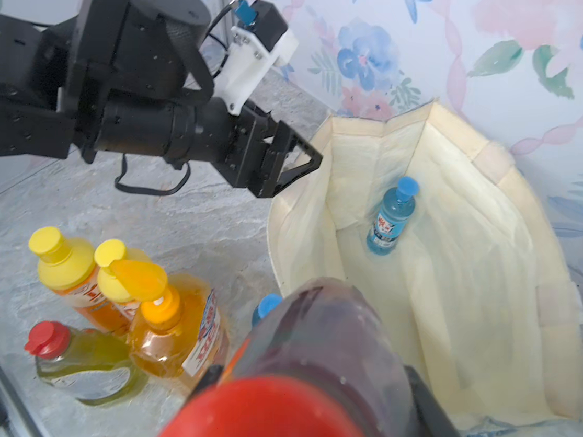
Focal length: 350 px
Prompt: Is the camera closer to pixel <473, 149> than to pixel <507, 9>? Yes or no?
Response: Yes.

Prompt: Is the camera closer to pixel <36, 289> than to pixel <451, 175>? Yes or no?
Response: No.

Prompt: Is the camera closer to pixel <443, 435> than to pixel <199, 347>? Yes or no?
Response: Yes.

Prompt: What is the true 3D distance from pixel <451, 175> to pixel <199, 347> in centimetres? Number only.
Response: 35.0

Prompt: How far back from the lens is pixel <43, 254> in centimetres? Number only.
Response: 36.0

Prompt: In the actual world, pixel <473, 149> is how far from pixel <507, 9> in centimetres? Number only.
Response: 24.8

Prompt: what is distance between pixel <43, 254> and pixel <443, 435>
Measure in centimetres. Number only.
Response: 39.2

